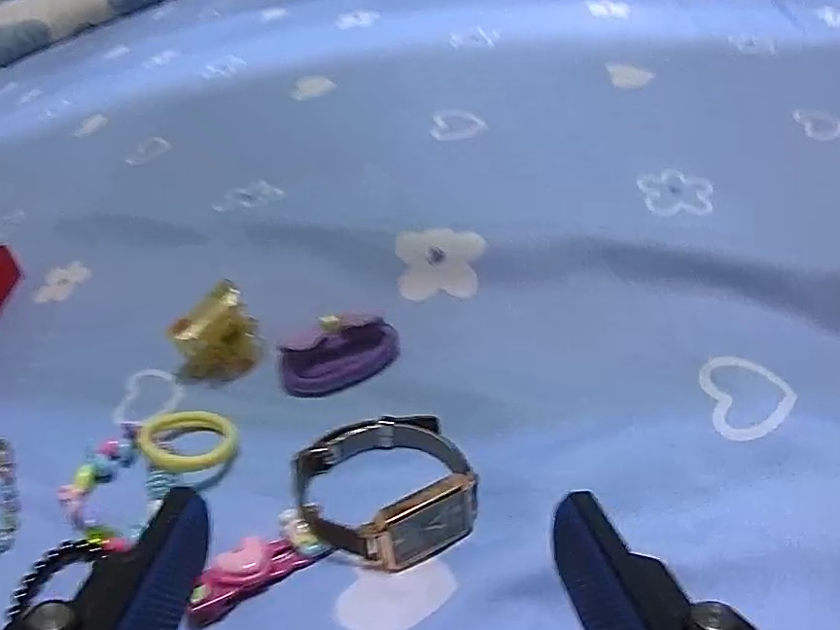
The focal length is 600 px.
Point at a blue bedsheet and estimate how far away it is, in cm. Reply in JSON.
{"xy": [696, 237], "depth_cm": 25.2}
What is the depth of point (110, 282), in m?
0.34
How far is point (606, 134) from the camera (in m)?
0.33
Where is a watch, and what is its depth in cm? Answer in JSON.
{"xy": [415, 526], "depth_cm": 17.6}
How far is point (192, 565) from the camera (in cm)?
10.2
